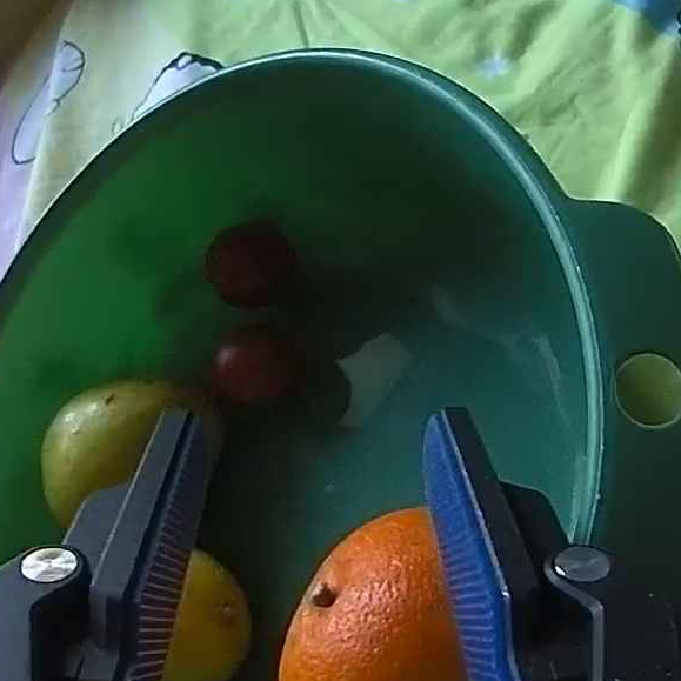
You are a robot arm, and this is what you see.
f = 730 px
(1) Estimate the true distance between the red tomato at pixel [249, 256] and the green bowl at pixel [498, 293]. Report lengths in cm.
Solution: 8.5
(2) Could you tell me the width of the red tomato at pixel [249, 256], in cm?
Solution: 2.9
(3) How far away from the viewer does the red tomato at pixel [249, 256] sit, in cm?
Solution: 23.6
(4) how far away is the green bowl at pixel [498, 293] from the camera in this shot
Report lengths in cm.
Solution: 18.9
